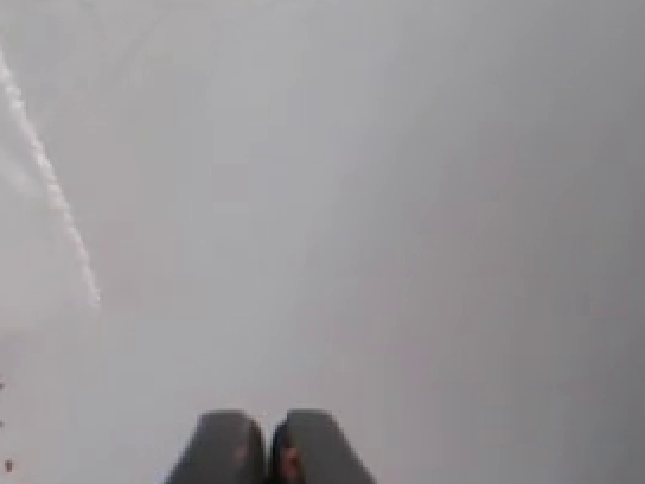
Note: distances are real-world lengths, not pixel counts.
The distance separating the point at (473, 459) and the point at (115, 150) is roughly 10 inches.
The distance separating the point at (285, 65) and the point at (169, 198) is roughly 4 inches.
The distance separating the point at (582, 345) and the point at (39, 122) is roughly 12 inches.
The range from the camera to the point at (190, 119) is 24 inches.
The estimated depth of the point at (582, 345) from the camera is 25 inches.
